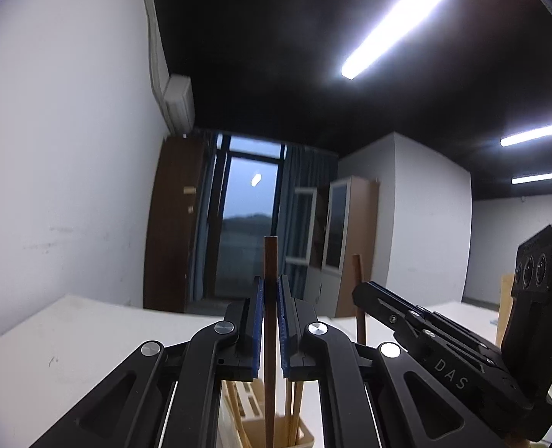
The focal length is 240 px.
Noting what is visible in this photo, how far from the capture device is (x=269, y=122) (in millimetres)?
2828

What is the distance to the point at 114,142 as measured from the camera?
1037mm

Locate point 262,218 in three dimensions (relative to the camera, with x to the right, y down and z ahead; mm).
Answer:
(-193, -75, 3260)

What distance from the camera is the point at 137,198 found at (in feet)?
5.239

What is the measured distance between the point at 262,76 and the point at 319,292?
2387 millimetres

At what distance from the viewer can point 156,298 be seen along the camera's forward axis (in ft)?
6.434

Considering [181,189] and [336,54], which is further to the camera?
[181,189]

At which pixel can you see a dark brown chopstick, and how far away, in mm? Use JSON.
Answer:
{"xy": [270, 265], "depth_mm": 117}

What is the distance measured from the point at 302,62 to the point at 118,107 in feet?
5.117

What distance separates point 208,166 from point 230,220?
0.795 metres

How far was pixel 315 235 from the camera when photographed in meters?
2.880

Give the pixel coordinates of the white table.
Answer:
(74,341)

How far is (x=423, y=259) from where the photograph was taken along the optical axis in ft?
7.036

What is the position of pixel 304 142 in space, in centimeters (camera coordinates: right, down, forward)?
(41.7, -115.9, 320.6)

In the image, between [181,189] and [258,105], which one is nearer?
[181,189]

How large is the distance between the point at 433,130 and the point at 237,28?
2.341 m

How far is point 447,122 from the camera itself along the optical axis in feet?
6.375

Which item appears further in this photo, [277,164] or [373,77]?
[277,164]

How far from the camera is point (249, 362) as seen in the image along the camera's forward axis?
0.212 feet
